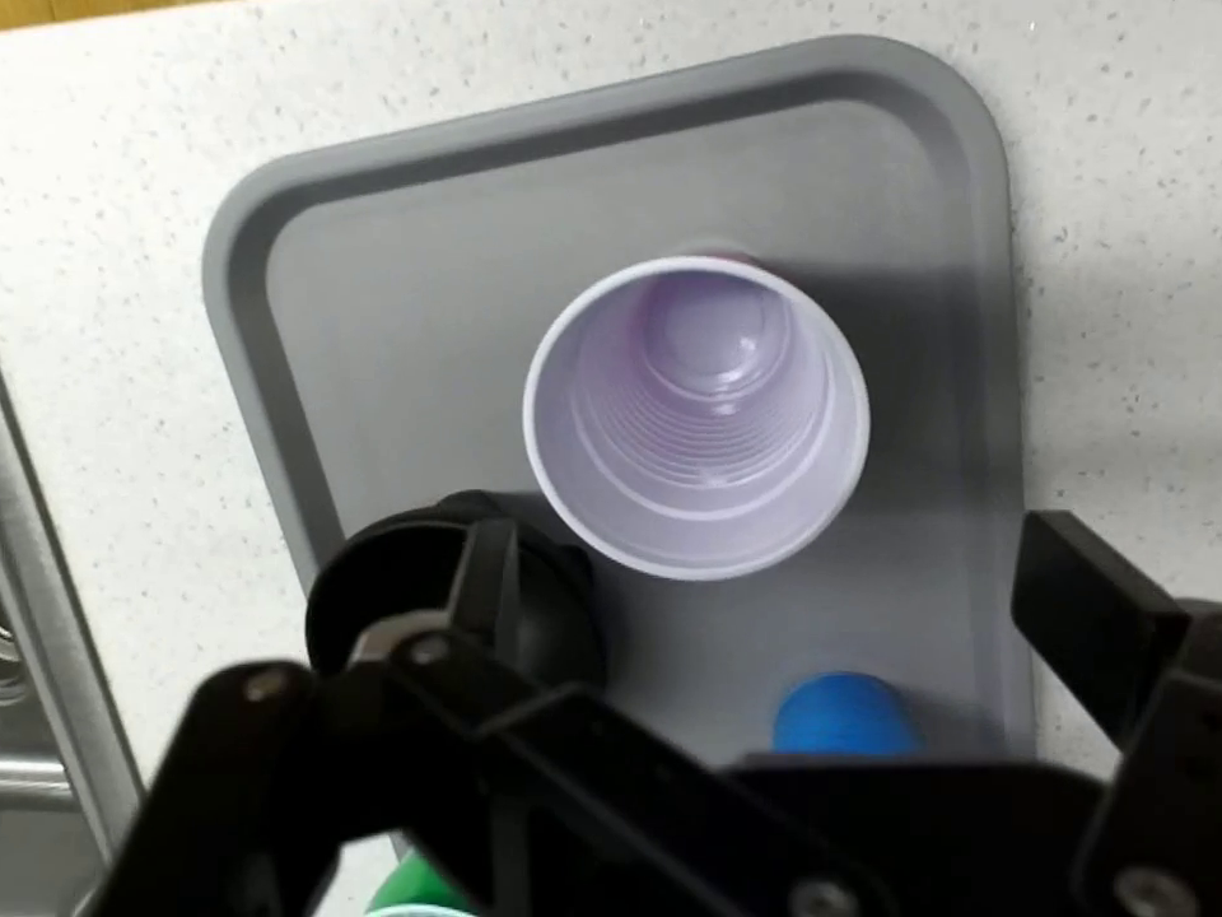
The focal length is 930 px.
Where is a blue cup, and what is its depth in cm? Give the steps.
Location: (842, 715)
Opposite edges: (777, 712), (907, 715)
Apparent size = √((907 - 777)² + (715 - 712)²) = 130 px
True size ≈ 5.3 cm
Depth = focal length · true size / apparent size = 930 · 5.3 / 130 = 37.9 cm
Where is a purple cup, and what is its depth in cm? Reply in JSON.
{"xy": [694, 396], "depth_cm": 37.1}
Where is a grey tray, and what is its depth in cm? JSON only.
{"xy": [406, 246], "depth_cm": 36.9}
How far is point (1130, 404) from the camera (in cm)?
34.7
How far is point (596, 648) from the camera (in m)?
0.346
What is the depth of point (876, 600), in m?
0.391
